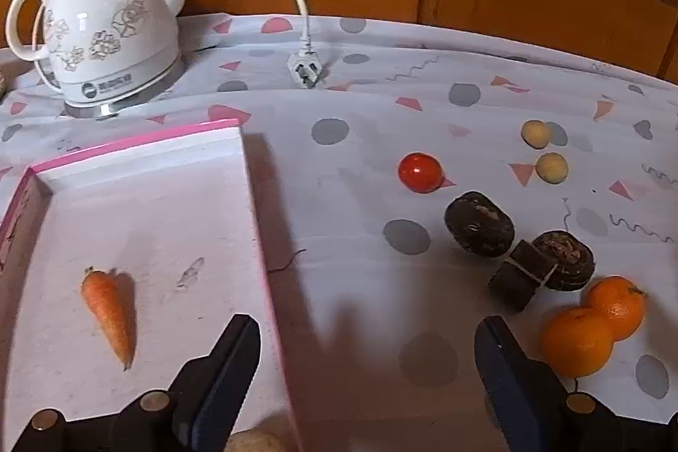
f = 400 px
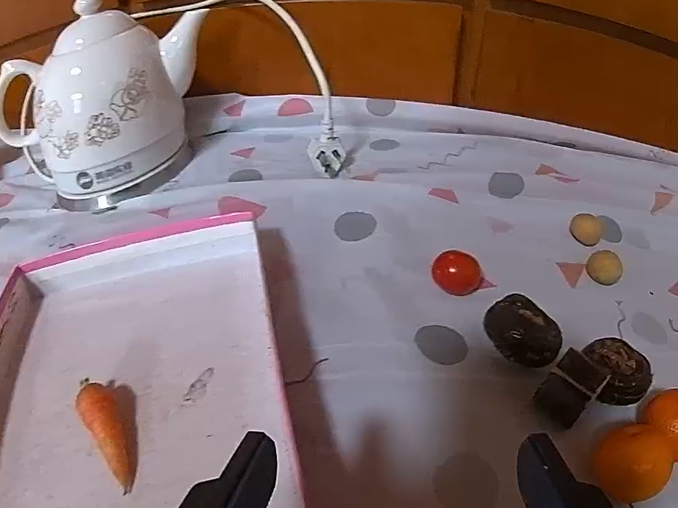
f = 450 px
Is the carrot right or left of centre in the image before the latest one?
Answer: Left.
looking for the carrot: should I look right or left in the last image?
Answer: Left.
